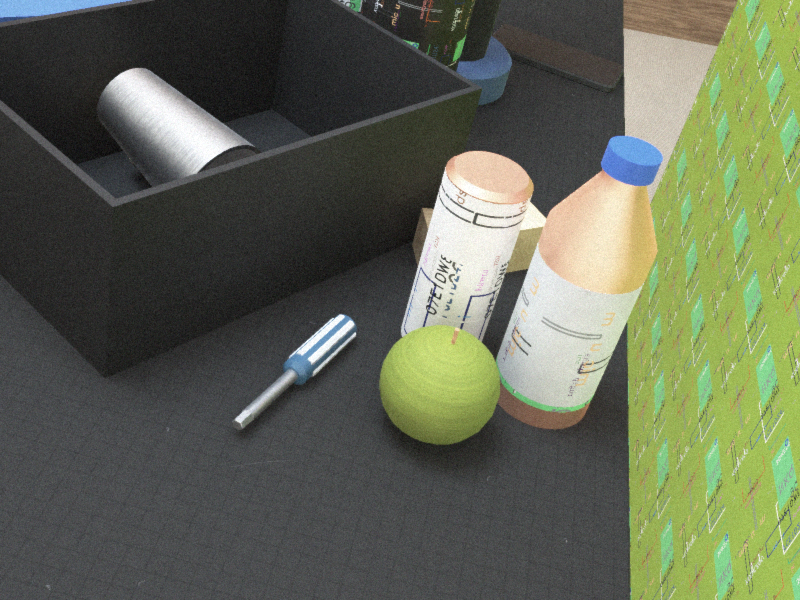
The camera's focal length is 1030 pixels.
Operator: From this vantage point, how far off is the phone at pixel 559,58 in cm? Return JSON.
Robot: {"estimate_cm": 107.1}
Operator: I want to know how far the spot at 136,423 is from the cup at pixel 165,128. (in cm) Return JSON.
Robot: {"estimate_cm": 18.2}
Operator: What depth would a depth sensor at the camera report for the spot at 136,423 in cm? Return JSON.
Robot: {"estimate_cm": 57.1}
